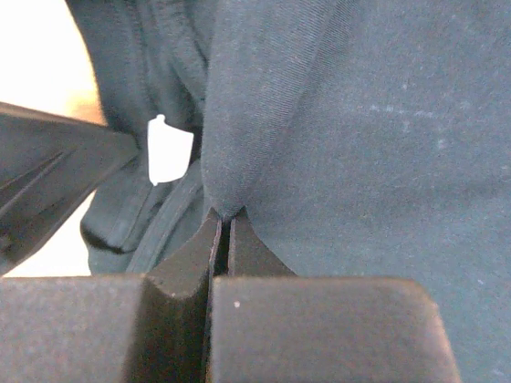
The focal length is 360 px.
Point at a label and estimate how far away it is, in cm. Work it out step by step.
Pixel: (170, 149)
Opposite edges: (148, 150), (191, 150)
Size in the image = 191 − 148 = 43 px
Actual size ≈ 2.2 cm
Depth = focal length × actual size ÷ size in the image = 360 × 2.2 ÷ 43 = 18.4 cm
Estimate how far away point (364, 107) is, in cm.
15.4
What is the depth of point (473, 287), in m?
0.18
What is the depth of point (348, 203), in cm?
17.3
